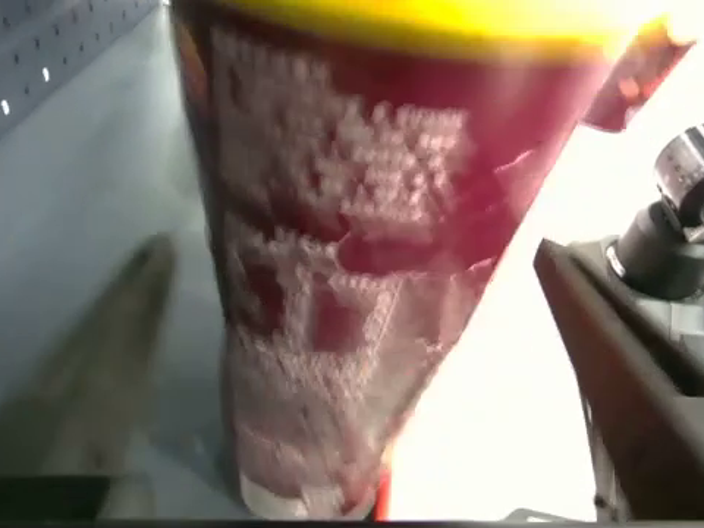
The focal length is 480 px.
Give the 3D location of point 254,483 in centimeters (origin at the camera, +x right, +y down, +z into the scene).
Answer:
(-3.2, 7.2, 15.4)

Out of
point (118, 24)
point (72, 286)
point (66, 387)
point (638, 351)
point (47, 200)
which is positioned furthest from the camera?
point (118, 24)

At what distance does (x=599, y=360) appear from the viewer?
102 millimetres

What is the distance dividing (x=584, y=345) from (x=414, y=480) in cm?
15.1

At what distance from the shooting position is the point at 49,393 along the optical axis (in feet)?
0.238

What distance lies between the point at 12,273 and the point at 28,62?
0.634 feet

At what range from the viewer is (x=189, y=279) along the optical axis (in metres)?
0.265

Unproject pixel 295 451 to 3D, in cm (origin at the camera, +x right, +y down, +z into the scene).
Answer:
(-1.6, 5.1, 13.0)

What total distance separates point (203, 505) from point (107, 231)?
0.176m

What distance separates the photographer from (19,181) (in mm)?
307

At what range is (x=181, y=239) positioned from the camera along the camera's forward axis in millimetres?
285

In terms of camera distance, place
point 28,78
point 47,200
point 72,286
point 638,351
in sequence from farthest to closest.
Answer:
point 28,78 → point 47,200 → point 72,286 → point 638,351

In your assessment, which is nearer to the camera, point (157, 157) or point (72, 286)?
point (72, 286)

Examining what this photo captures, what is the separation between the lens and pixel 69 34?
389 mm

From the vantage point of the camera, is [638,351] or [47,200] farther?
[47,200]

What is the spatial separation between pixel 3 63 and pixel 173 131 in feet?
0.403

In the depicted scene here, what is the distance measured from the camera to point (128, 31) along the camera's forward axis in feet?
1.550

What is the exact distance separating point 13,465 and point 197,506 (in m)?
0.146

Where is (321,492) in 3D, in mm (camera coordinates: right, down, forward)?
(-9, 70, 145)

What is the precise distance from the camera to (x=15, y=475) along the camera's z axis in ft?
0.200

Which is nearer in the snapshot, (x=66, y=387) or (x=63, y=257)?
(x=66, y=387)

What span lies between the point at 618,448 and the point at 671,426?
0.016m

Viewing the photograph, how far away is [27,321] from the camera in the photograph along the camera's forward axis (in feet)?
0.774
